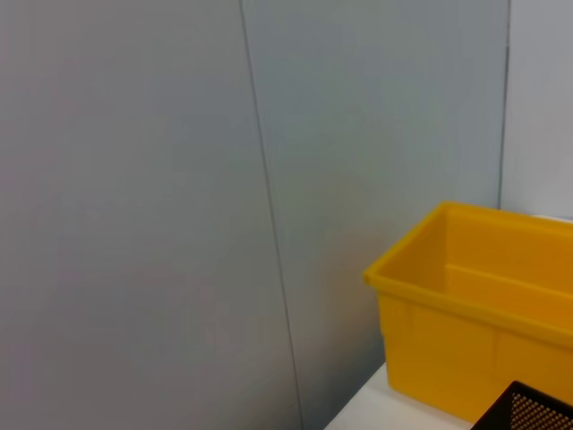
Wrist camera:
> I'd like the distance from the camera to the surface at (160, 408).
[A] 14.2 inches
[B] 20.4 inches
A
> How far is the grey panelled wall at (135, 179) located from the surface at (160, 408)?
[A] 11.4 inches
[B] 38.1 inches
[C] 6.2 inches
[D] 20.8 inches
C
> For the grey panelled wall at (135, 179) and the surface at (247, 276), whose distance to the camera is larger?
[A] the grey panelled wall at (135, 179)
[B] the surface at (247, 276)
B
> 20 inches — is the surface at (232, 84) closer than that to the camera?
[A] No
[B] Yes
B
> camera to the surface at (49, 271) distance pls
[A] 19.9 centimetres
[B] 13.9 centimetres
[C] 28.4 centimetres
C
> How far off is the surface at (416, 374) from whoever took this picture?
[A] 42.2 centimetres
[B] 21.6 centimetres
A
